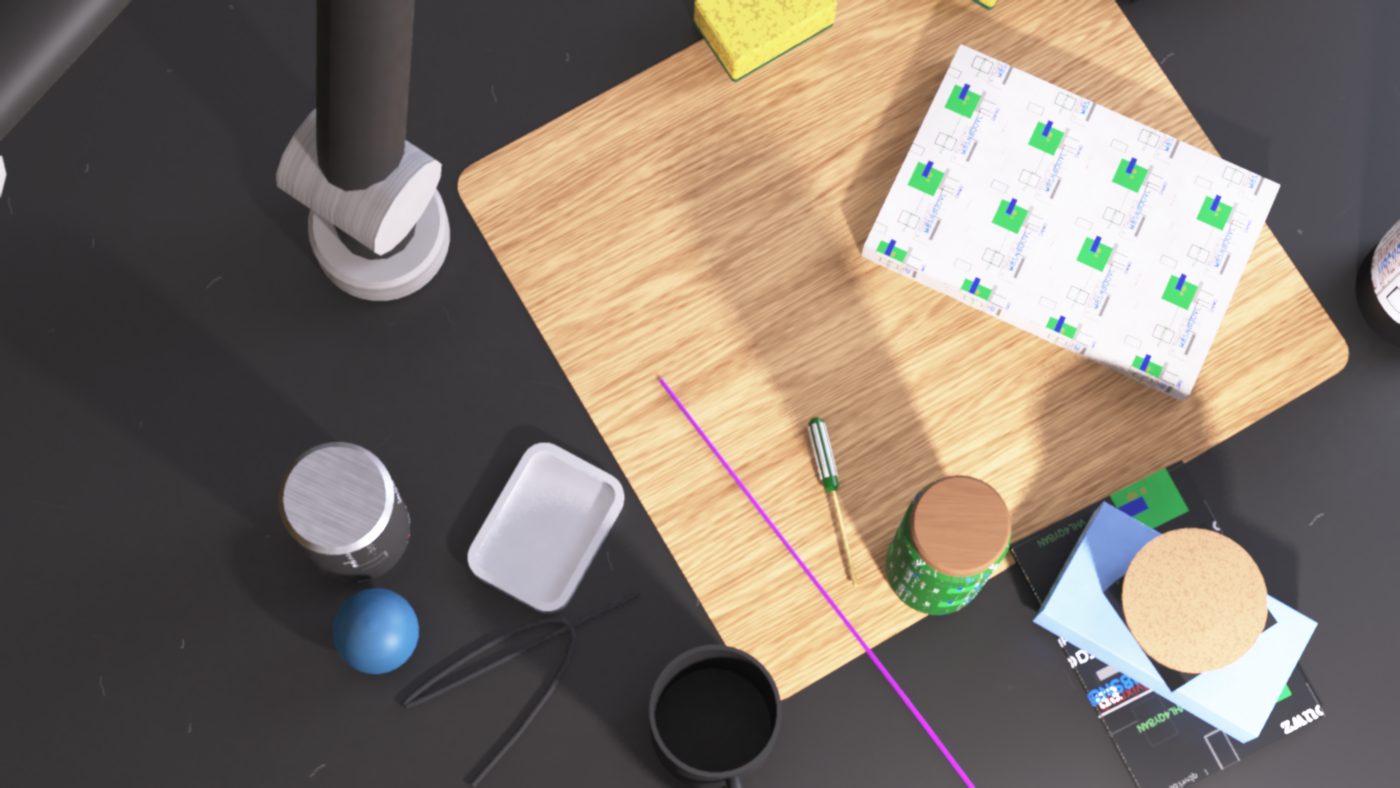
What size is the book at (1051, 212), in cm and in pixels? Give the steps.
True span ~ 24.6 cm
Edges: (911, 149), (1232, 293)
Apparent span = sqrt((1232 - 911)**2 + (293 - 149)**2) = 352 px
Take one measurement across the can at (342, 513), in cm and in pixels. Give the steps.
True span ~ 7.1 cm
Edges: (301, 546), (389, 477)
Apparent span = sqrt((389 - 301)**2 + (546 - 477)**2) = 112 px
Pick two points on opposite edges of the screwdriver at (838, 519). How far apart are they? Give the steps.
True span ~ 12.0 cm
Edges: (814, 417), (855, 586)
Apparent span = sqrt((855 - 814)**2 + (586 - 417)**2) = 174 px
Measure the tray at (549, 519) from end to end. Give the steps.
True span ~ 10.5 cm
Edges: (508, 594), (583, 461)
Apparent span = sqrt((583 - 508)**2 + (594 - 461)**2) = 153 px
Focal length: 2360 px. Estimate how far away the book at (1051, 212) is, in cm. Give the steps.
Depth = focal length * true span / apparent span = 2360 * 24.6 / 352 = 164.9 cm
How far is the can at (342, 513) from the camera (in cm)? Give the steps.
Depth = focal length * true span / apparent span = 2360 * 7.1 / 112 = 149.6 cm
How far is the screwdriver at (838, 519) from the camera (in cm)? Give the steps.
Depth = focal length * true span / apparent span = 2360 * 12.0 / 174 = 162.8 cm
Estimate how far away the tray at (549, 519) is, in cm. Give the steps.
Depth = focal length * true span / apparent span = 2360 * 10.5 / 153 = 162.0 cm
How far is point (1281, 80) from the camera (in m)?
1.711
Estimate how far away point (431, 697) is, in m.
1.587
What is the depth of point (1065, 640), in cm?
159.4
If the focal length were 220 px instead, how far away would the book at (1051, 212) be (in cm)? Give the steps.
Depth = focal length * true span / apparent span = 220 * 24.6 / 352 = 15.4 cm
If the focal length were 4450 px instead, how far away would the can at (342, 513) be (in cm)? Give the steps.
Depth = focal length * true span / apparent span = 4450 * 7.1 / 112 = 282.1 cm
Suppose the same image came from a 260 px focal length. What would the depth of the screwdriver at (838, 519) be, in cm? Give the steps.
Depth = focal length * true span / apparent span = 260 * 12.0 / 174 = 17.9 cm
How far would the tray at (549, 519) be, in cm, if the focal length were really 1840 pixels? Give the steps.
Depth = focal length * true span / apparent span = 1840 * 10.5 / 153 = 126.3 cm
